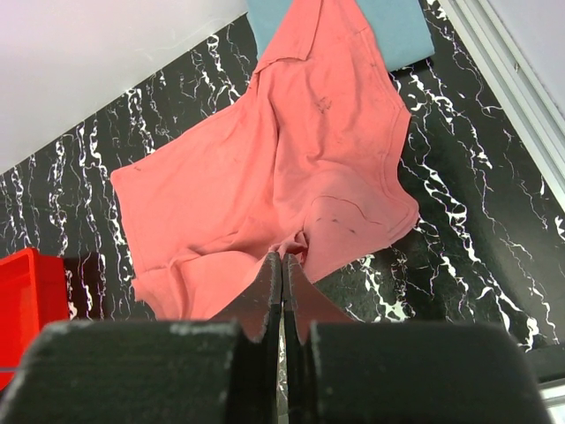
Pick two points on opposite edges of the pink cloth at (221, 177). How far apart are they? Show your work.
Physical size ≈ 56.9 cm
Edge pixels: (121, 222), (399, 98)
Apparent size = √((399 − 121)² + (222 − 98)²) = 304 px
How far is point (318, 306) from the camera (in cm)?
8.8
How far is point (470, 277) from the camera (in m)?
0.46
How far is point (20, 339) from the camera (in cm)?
75.7
